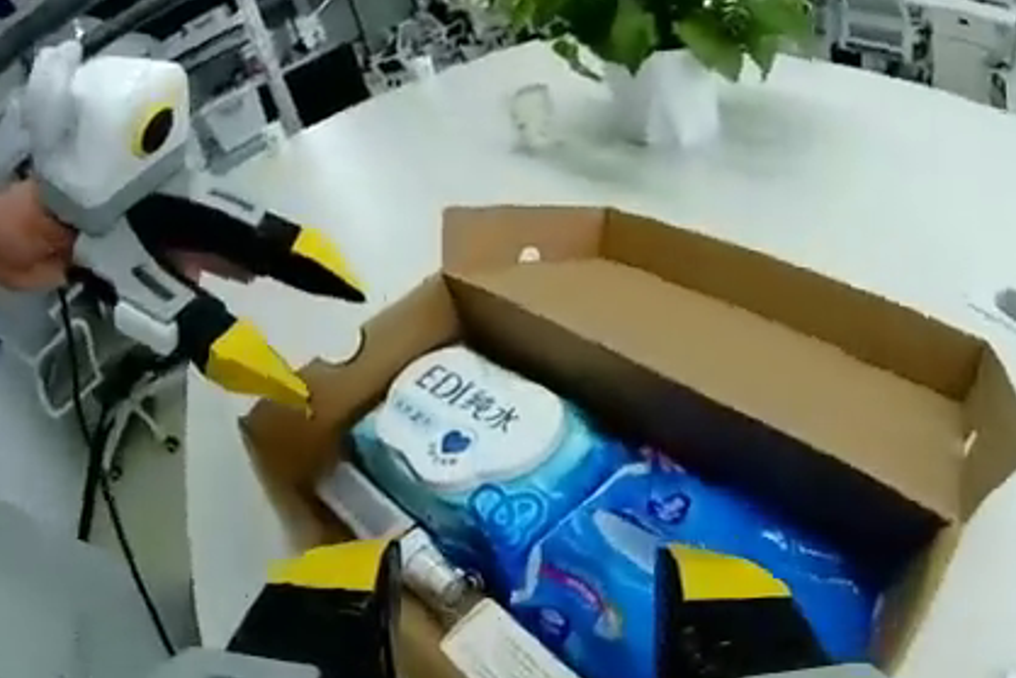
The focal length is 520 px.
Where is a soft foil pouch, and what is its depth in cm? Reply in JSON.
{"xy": [470, 443], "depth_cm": 22.9}
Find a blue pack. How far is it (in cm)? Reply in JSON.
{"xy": [584, 596], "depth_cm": 17.2}
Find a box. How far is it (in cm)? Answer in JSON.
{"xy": [796, 387], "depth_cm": 21.0}
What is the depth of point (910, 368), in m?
0.240
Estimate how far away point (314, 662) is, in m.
0.056
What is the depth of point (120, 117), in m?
0.149
